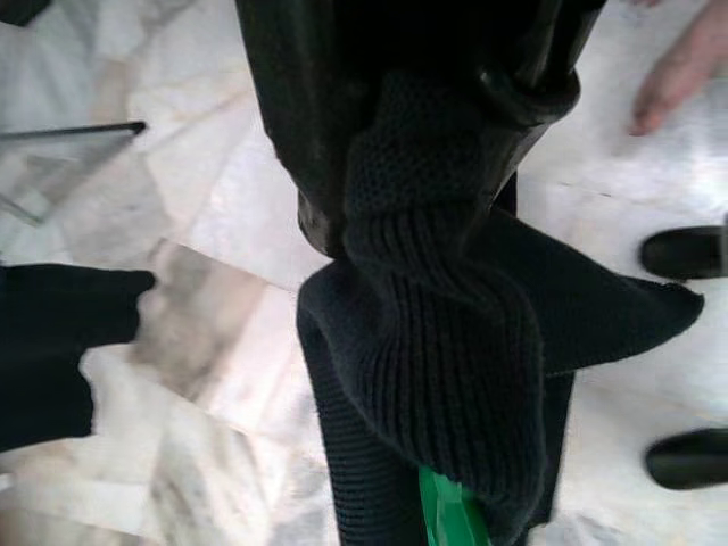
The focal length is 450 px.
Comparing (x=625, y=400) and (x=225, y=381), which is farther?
(x=225, y=381)

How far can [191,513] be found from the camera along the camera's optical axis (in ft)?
3.066

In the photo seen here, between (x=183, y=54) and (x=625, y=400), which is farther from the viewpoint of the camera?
(x=183, y=54)

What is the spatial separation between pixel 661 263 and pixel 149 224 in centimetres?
95.2

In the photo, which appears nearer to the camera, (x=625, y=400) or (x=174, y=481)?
(x=625, y=400)

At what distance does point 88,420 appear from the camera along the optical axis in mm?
901

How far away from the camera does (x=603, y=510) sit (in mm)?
651

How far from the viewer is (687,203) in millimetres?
608

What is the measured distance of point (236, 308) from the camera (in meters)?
0.898

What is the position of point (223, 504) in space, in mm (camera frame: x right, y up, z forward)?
(-281, -449, 905)

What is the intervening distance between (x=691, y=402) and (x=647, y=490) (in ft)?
0.464

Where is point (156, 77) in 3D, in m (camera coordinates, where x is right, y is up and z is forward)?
(-0.452, 0.443, 0.981)

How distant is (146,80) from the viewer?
0.991 m

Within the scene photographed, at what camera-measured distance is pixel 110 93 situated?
1033 mm

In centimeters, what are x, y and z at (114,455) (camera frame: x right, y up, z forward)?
(-56.2, -39.3, 101.4)

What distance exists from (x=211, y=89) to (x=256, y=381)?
0.601 m

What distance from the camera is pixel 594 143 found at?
0.647 m

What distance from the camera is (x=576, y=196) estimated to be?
655 mm

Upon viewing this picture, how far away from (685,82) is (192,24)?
2.956ft

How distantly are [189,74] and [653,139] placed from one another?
86.7cm

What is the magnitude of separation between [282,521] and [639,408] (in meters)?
0.648
